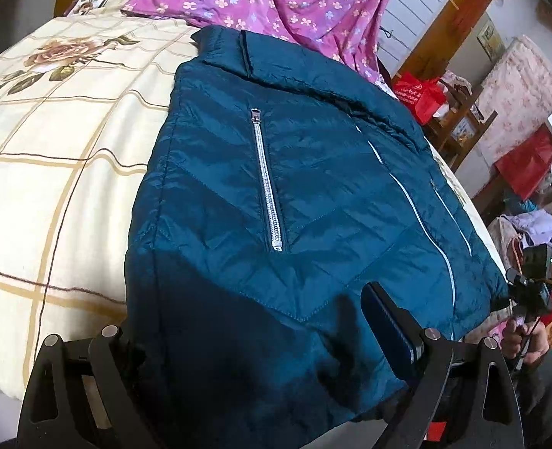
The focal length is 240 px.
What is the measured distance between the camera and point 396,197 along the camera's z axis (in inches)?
9.13

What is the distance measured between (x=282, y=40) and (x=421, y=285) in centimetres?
40.7

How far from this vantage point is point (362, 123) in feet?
1.158

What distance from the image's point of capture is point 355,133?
0.302 m

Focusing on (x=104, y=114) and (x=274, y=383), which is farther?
(x=104, y=114)

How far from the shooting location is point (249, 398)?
0.254 feet

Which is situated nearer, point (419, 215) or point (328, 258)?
point (328, 258)

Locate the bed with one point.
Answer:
(44,162)

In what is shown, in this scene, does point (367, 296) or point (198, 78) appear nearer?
point (367, 296)

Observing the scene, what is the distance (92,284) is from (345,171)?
221mm

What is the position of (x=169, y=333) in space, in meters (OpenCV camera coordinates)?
(-0.042, 0.043, 0.079)

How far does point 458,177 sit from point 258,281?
73.36 inches

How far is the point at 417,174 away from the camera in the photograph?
334 millimetres

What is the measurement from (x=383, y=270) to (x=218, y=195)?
0.404 ft

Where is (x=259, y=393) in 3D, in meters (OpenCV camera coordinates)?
(-0.006, 0.071, 0.081)

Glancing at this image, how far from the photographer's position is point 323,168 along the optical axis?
20.6cm

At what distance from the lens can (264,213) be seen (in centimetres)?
14.8

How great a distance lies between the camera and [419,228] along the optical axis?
215mm
